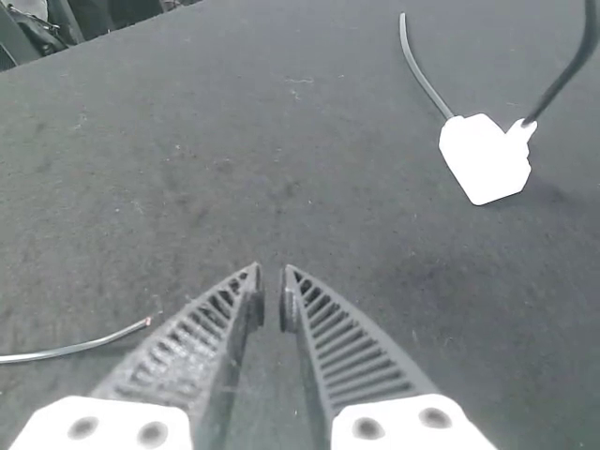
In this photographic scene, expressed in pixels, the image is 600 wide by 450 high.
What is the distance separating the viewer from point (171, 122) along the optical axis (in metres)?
0.314

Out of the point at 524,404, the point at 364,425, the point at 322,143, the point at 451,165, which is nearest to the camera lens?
the point at 364,425

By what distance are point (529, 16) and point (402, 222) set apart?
21.8cm

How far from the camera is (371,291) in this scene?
218 mm

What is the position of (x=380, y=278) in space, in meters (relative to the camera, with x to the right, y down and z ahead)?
(0.044, 0.031, 0.221)

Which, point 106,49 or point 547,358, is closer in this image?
point 547,358

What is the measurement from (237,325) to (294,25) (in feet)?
1.011

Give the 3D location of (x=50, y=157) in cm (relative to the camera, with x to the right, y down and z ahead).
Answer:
(-18.1, -4.6, 31.7)

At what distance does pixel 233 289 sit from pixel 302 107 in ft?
0.667

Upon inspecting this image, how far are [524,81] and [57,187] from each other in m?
0.329

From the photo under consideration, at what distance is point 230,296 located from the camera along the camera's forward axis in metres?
0.121

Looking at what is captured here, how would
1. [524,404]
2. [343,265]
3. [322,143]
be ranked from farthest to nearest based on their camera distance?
[322,143]
[343,265]
[524,404]

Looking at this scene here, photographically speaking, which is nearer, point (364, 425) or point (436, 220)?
point (364, 425)

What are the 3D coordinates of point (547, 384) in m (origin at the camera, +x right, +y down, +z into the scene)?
(0.107, 0.071, 0.181)

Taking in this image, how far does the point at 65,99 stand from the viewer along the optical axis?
0.352 meters

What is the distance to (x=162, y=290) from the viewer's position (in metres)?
0.240

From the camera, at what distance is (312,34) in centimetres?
34.6

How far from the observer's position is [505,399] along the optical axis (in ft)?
0.595

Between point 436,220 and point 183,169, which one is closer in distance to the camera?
point 436,220

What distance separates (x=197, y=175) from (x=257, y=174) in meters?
0.041

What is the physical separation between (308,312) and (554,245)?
163 mm

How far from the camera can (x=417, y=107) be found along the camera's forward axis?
0.284m

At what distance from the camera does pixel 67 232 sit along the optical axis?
275 mm
